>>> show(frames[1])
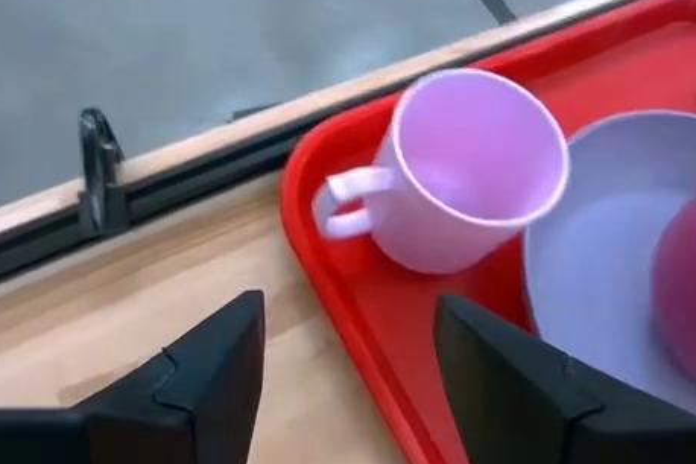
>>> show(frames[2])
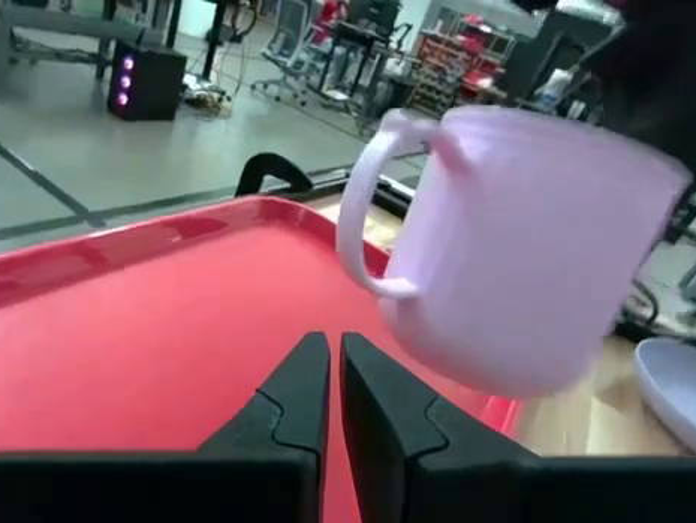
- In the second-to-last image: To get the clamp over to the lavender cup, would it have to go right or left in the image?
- Right
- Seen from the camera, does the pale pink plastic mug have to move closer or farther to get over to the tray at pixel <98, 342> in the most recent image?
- Farther
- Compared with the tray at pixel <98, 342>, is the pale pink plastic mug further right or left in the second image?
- Right
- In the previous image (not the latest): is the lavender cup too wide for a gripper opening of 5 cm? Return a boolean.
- True
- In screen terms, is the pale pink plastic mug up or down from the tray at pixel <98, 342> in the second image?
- Up
